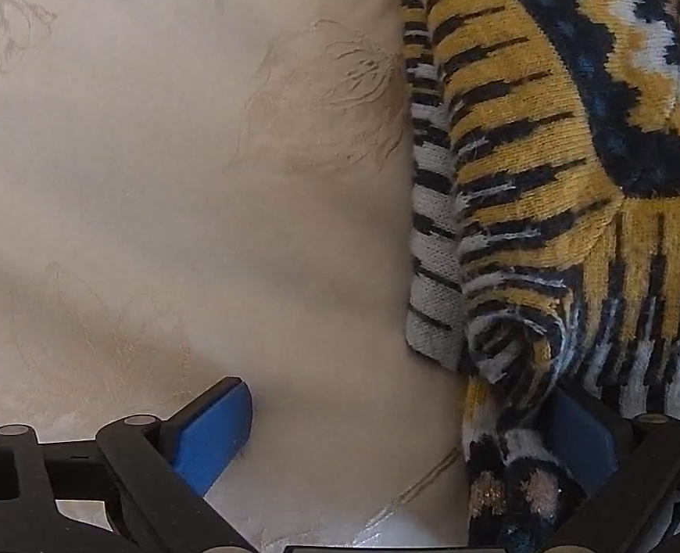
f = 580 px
Q1. Looking at this photo, what's the depth of pixel x=427, y=114 (millimetres)? Tell me briefly.
A1. 159 mm, roughly.

Q2. What is the depth value of pixel x=370, y=225 (millimetres)? Tell me briefly.
A2. About 159 mm.

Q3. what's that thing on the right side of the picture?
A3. a striped knit garment, maybe a sweater

Q4. So how far away from us is the bed at x=90, y=86 in this picture (millimetres)? Tell me briefly.
A4. Maybe 163 mm.

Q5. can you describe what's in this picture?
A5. a knitted item with yellow, black and grey stripes lies on the right side of a pale cream fabric surface with faint floral stitching. two black gripper fingers with blue pads reach in from the bottom, and the left side of the fabric is mostly empty.

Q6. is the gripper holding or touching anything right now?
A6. it isn't clearly gripping anything, though the right finger is up against or very near the striped knit.

